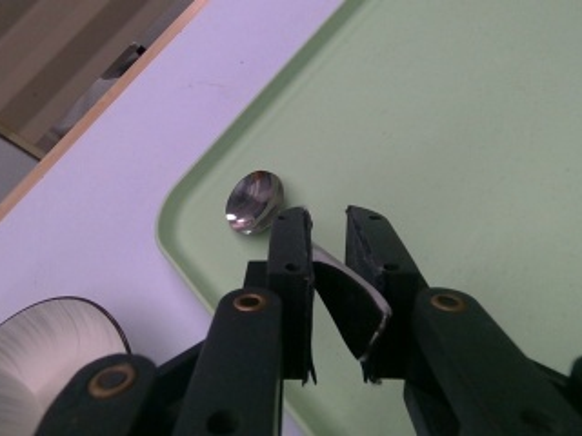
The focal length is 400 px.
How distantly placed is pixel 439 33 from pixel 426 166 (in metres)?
0.091

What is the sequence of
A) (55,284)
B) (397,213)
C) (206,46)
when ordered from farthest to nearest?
(206,46)
(55,284)
(397,213)

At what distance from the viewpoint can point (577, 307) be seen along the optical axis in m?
0.127

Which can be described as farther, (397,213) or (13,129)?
(13,129)

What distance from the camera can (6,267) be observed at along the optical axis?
12.59 inches

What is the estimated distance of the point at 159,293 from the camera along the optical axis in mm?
221

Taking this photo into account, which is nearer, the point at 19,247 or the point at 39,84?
the point at 19,247

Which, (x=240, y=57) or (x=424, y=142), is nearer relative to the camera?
(x=424, y=142)

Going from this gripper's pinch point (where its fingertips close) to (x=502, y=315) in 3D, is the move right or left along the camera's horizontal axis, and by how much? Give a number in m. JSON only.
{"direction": "right", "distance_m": 0.065}

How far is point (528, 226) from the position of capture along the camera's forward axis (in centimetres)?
14.6

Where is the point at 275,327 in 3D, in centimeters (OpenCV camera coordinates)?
(-0.3, 1.8, 6.5)

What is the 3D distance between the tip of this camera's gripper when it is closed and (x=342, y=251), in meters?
0.066

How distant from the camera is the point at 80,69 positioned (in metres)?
1.242

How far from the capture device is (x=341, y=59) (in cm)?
24.9

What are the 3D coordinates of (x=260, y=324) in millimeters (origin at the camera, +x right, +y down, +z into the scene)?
(-5, 18, 66)

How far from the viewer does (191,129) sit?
11.51 inches

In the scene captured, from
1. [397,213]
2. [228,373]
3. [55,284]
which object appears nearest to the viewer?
[228,373]

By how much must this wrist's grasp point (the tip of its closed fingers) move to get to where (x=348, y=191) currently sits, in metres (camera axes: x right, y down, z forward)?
(0.020, -0.020, 0.080)

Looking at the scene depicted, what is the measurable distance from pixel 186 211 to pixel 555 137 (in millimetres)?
192

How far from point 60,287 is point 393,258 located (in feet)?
0.860

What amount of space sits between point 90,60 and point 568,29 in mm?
1382

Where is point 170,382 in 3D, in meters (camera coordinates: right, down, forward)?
(-0.019, 0.026, 0.063)

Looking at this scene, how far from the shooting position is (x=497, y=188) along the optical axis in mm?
159

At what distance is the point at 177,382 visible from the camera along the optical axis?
0.211 ft

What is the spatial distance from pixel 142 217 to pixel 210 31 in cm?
20.0

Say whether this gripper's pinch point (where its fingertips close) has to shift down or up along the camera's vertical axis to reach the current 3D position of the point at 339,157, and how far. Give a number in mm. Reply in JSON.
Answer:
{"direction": "up", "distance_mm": 39}
